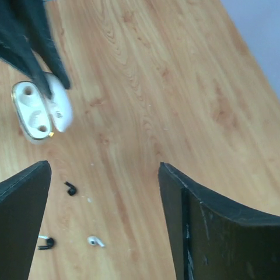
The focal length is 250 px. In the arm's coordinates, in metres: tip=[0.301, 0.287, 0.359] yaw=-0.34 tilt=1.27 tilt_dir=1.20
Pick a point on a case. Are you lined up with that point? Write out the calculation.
Case: pixel (36, 108)
Spot straight below the gripper: (91, 217)
Offset right in the picture ≈ -0.054 m
Offset up in the picture ≈ 0.060 m
Picture right, in the arm's axes = (cos(yaw), sin(yaw)) = (cos(-0.34), sin(-0.34)) = (0.943, -0.333)
Picture up, in the arm's axes = (-sin(yaw), cos(yaw)) = (0.333, 0.943)
Move = offset right × picture right + offset up × picture up = -0.054 × (0.943, -0.333) + 0.060 × (0.333, 0.943) = (-0.031, 0.075) m
New position = tip + move = (0.301, 0.287) + (-0.031, 0.075) = (0.270, 0.362) m
Distance to move = √((-0.031)² + 0.075²) = 0.081 m
Lined up (within 0.02 m)? 0.081 ≥ 0.02, so no
